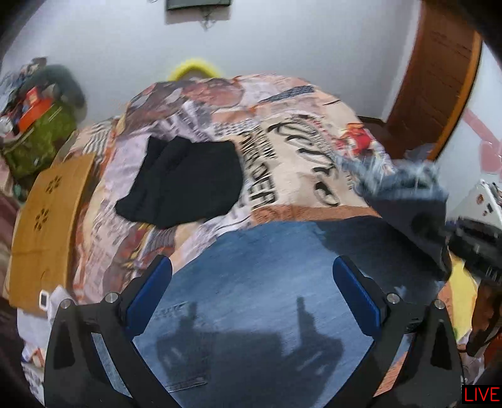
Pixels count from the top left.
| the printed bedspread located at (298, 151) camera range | 36.1 cm |
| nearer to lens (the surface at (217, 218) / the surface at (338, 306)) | the surface at (338, 306) |
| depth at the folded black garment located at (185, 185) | 39.0 cm |
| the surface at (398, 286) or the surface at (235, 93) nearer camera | the surface at (398, 286) |
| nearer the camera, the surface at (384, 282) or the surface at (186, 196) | the surface at (384, 282) |
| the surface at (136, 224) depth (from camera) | 32.2 cm |
